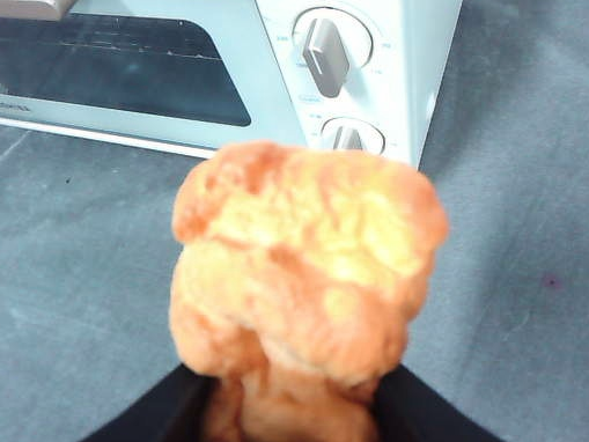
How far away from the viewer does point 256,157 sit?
Approx. 9.3 cm

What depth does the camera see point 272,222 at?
Approx. 8.7 cm

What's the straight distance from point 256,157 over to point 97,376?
Approx. 32.0 cm

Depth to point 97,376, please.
Approx. 36.0 cm

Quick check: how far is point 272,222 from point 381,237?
Approx. 1.8 cm

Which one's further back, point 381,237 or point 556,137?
Point 556,137

